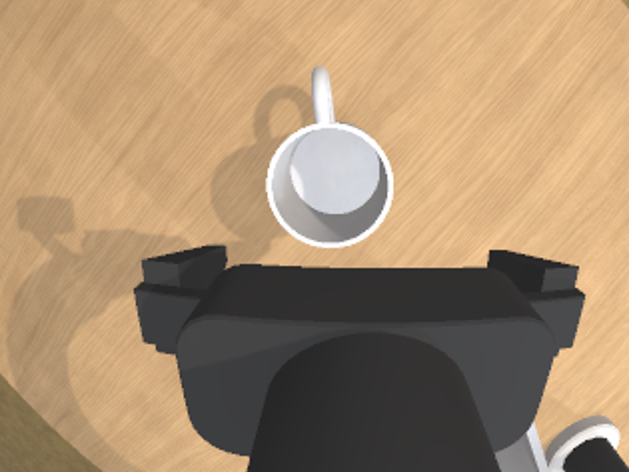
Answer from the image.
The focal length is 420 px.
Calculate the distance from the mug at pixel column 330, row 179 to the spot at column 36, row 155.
11.0 inches or so.
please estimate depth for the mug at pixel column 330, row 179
It's about 12.3 inches away.
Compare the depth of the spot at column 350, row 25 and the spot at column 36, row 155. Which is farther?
Probably the spot at column 36, row 155.
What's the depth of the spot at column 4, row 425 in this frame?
It's about 61.7 inches away.
